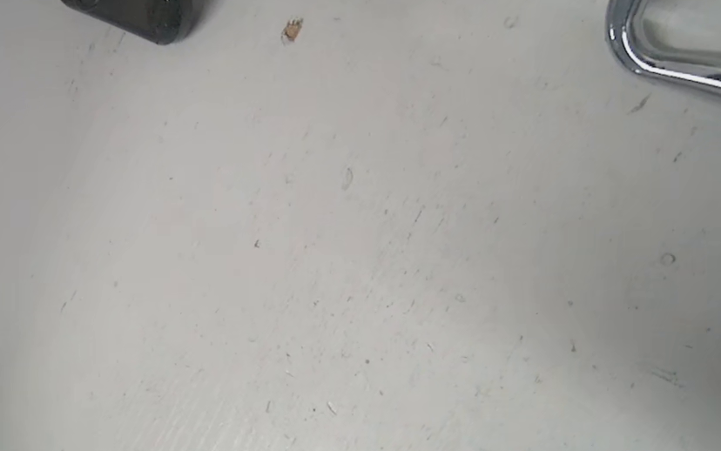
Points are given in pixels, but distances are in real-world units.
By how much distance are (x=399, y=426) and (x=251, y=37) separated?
173mm

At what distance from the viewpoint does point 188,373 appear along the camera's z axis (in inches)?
9.96

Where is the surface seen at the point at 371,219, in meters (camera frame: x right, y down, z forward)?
(0.002, -0.002, 0.238)

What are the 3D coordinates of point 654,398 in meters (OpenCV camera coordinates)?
(0.080, 0.048, 0.198)

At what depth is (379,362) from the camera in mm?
225

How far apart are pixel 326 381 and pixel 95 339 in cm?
12.9

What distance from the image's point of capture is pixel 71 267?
0.961 feet

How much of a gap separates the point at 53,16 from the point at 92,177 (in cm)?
11.7

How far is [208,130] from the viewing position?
276 mm

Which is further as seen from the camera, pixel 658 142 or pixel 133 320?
pixel 133 320

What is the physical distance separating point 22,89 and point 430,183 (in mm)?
269

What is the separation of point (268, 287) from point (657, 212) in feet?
0.43

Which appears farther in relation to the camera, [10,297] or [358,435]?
[10,297]

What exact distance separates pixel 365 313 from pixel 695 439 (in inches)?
3.92

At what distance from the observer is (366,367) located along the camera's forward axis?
22.7 centimetres

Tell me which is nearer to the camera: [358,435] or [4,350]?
[358,435]

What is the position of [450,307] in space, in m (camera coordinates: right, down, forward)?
(0.029, 0.028, 0.221)

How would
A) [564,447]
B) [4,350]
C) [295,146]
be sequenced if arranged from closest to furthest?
1. [564,447]
2. [295,146]
3. [4,350]

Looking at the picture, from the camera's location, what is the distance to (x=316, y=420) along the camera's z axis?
0.23 meters

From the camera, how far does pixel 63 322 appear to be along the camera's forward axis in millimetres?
287

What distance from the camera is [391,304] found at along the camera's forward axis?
22.9 cm

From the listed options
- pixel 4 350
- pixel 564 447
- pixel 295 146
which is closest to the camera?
pixel 564 447

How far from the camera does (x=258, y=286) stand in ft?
0.82
